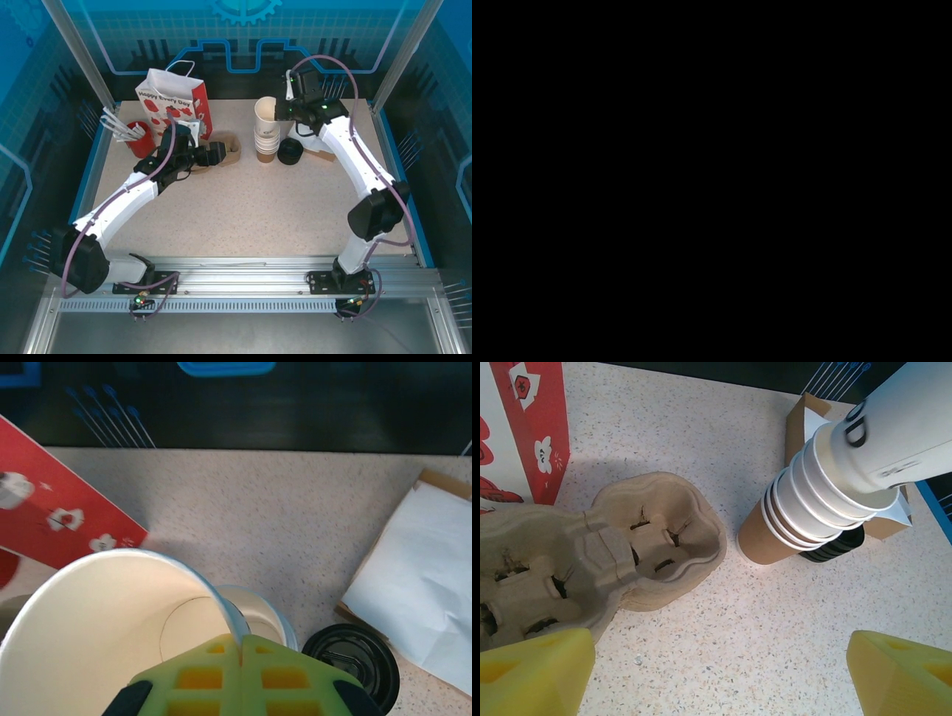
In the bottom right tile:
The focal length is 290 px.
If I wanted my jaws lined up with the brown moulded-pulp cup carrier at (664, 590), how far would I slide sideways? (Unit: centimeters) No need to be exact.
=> 4 left
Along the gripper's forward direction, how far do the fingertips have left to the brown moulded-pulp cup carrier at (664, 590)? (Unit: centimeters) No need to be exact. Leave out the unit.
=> 11
